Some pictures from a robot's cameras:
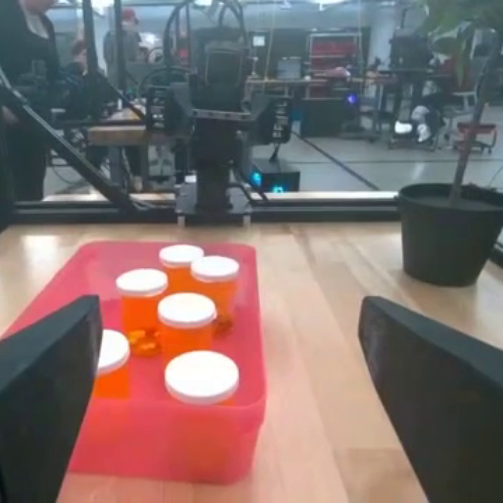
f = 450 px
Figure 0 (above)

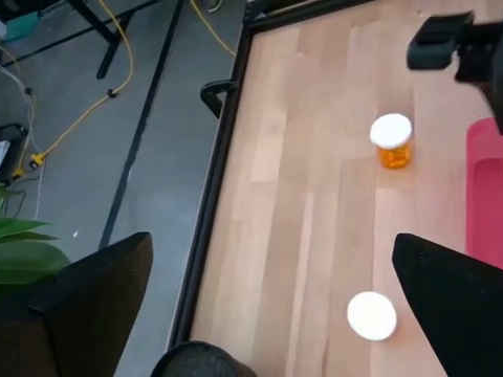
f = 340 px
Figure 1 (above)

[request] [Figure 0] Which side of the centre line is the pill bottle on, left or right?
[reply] Left.
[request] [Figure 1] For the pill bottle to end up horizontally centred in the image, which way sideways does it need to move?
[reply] Left.
